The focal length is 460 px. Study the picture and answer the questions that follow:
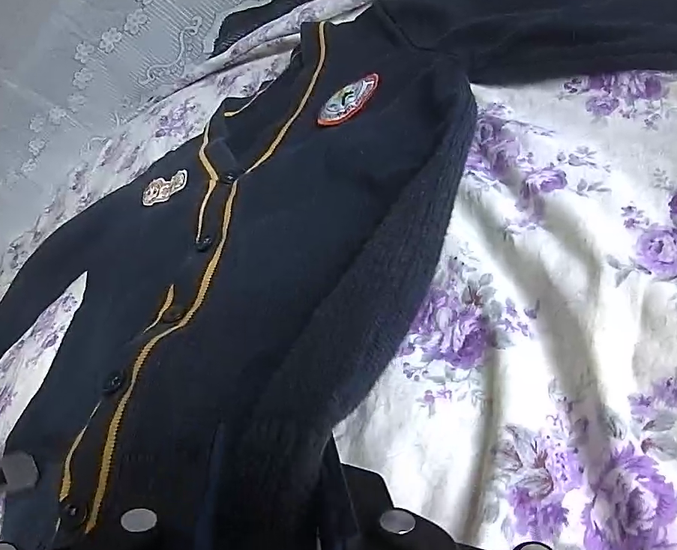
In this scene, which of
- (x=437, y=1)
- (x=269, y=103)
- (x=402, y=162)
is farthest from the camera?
(x=269, y=103)

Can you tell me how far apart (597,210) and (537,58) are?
10.4 cm

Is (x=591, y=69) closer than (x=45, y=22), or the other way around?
(x=591, y=69)

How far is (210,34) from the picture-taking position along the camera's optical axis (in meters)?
0.662

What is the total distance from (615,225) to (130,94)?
85.0cm

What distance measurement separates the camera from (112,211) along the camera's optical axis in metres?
0.376

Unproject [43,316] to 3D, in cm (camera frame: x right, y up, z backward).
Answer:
(-26.7, -3.4, -35.9)

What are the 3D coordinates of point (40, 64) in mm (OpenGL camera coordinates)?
(-553, 430, -691)

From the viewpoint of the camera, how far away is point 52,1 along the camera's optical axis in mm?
598

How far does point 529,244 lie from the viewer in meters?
0.122

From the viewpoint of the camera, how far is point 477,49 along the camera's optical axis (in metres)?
0.205

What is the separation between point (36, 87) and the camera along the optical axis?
2.382ft

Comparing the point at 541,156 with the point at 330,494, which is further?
the point at 541,156

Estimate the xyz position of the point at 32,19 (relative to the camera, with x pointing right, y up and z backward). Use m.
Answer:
(-0.534, 0.497, -0.619)

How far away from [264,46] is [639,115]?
15.93 inches

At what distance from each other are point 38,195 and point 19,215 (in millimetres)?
86

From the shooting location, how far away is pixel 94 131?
81.1cm

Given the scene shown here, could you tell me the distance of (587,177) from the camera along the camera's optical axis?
123 millimetres

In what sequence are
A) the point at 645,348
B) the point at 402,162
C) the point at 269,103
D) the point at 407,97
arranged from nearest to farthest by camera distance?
the point at 645,348, the point at 402,162, the point at 407,97, the point at 269,103

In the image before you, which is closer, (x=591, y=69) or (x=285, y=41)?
(x=591, y=69)

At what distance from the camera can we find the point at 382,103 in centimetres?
21.7

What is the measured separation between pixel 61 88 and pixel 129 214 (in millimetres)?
624
